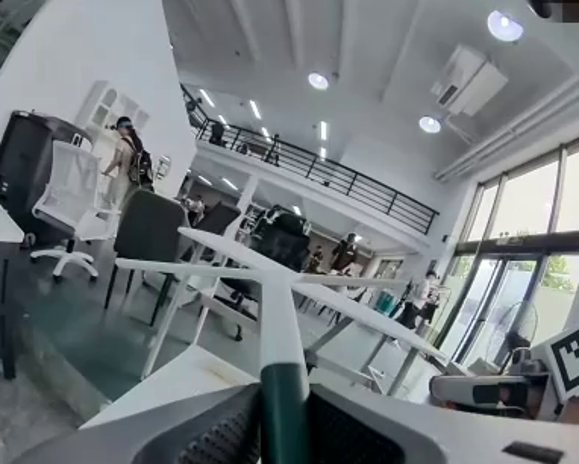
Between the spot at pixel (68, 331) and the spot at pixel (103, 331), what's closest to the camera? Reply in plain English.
The closer one is the spot at pixel (68, 331).
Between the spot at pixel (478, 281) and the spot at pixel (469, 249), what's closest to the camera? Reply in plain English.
The closer one is the spot at pixel (478, 281).
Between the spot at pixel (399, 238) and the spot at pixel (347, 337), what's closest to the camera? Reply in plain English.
The closer one is the spot at pixel (347, 337).
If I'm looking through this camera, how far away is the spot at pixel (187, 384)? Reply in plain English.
0.42 metres.
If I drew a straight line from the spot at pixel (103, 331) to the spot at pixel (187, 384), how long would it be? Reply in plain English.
About 0.97 metres apart.
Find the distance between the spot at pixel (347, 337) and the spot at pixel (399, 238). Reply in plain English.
It comes to 3.81 metres.
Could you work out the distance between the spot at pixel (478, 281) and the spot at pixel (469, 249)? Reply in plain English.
They're about 0.95 metres apart.
